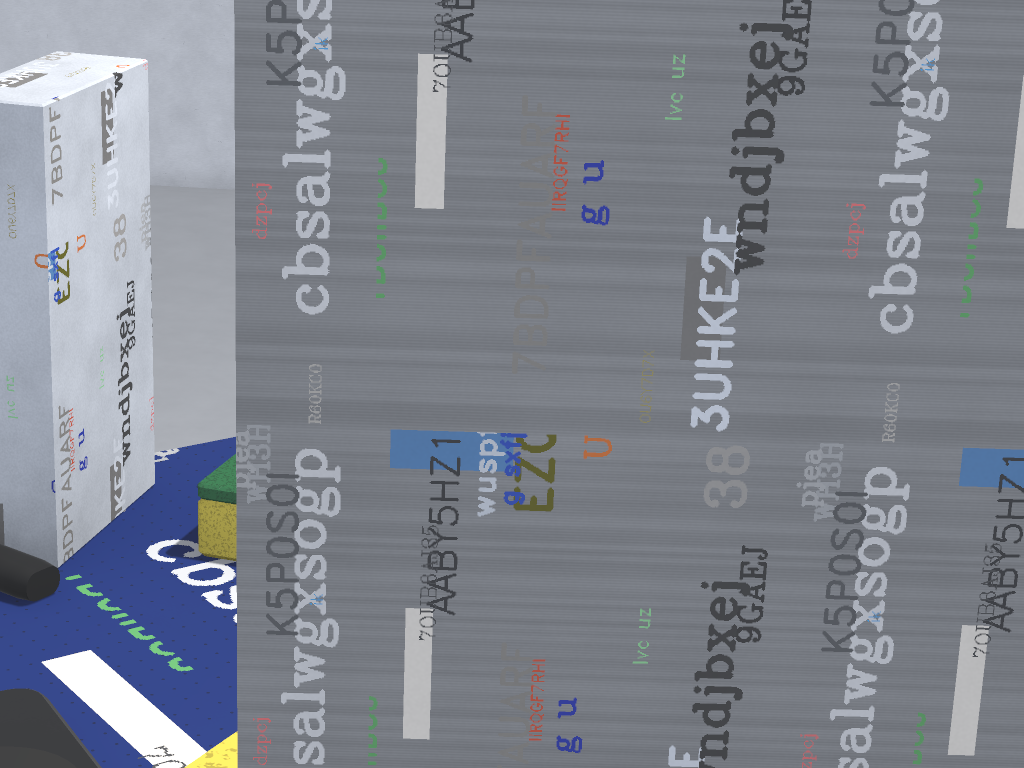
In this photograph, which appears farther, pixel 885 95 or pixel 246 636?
pixel 246 636

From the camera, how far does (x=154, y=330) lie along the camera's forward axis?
3.391 meters

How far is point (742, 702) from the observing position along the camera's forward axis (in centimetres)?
44.3

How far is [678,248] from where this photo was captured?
412 millimetres

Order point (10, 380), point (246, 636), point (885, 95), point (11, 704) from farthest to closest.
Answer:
point (10, 380) > point (11, 704) > point (246, 636) > point (885, 95)

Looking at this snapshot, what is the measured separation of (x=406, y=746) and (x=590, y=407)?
79 mm

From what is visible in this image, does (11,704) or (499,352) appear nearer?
(499,352)

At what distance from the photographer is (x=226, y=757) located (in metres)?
0.635

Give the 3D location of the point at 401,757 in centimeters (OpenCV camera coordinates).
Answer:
(-2.2, 7.4, 44.6)

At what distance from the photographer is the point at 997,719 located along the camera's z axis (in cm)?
44.4

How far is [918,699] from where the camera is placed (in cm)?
44.2

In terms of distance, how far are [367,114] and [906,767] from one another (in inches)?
6.61

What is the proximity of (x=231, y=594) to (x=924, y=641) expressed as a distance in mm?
415

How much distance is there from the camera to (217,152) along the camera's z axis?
418.6cm

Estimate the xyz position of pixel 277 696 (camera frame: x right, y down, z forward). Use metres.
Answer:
(-0.046, 0.061, 0.442)

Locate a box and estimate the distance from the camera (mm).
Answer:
(74, 299), 812 mm

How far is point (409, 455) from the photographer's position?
425mm

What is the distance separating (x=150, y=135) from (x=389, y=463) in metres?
3.844
